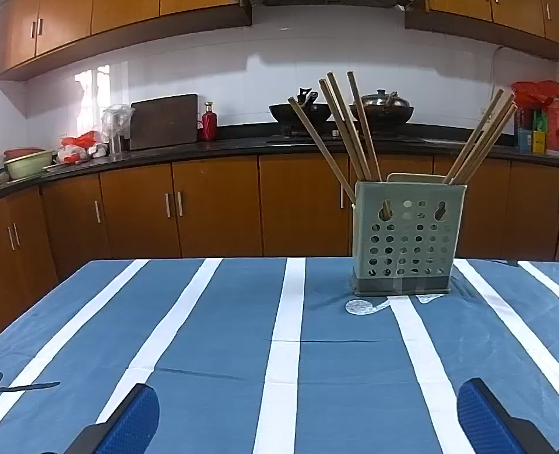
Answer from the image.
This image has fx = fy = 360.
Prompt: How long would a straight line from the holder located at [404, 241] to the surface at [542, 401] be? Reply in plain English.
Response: Around 0.8 feet.

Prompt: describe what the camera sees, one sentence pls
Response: A kitchen with brown wooden cabinets and a dark counter, seen across a table covered in blue and white striped cloth, with a pale green perforated holder of chopsticks on it and two blue gripper fingertips at the bottom edge.

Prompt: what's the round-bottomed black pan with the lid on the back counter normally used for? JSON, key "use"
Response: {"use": "cooking food, e.g. stir-frying"}

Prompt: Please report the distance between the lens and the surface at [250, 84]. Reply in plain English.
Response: The camera is 6.3 feet from the surface at [250, 84].

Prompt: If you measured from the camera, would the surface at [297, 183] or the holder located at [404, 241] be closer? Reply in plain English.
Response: The holder located at [404, 241], by the look of it.

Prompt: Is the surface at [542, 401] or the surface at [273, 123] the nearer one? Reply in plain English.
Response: That would be the surface at [542, 401].

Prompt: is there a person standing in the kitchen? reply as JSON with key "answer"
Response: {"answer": "no"}

